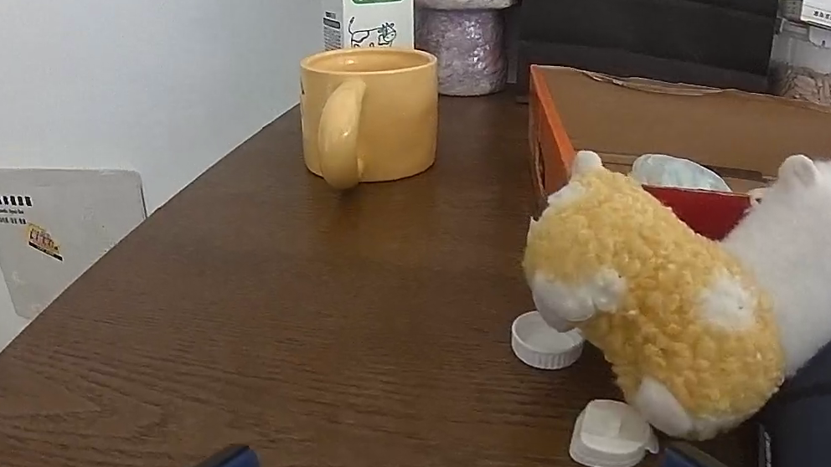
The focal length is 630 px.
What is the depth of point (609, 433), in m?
0.206
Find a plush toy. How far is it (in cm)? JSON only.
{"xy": [698, 323], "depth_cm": 18.2}
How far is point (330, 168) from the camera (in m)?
0.359
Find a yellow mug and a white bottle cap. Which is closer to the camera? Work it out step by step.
Yellow mug: at (368, 105), depth ≈ 38.0 cm
White bottle cap: at (549, 350), depth ≈ 24.7 cm
Compare the depths: 24.7 < 38.0
Closer to the camera: white bottle cap
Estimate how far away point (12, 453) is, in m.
0.191
